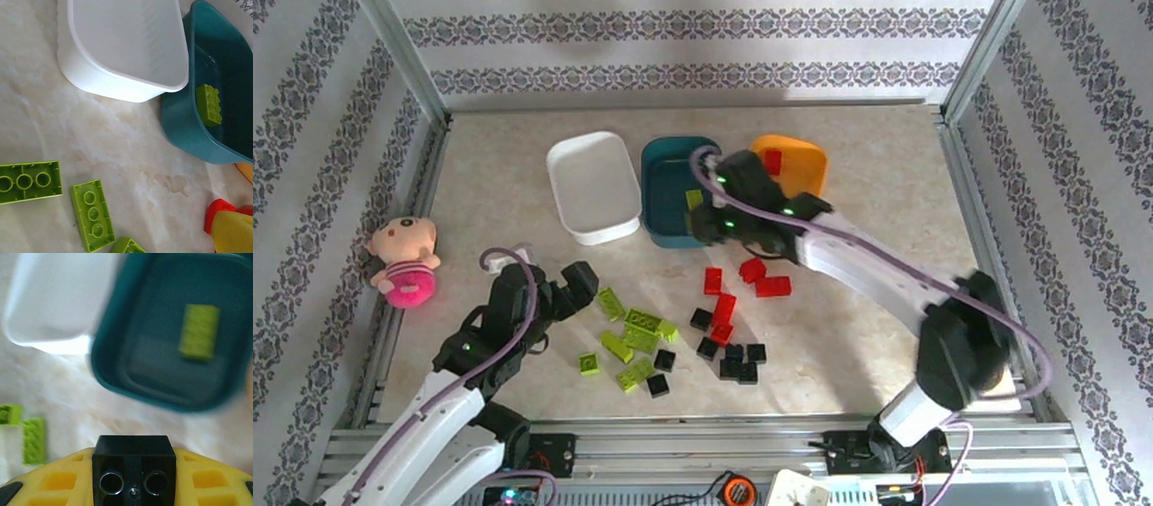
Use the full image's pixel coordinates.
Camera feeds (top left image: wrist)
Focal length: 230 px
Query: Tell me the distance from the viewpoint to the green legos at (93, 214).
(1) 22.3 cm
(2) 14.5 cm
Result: (1) 22.3 cm
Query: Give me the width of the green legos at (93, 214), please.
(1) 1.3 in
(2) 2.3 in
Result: (1) 1.3 in
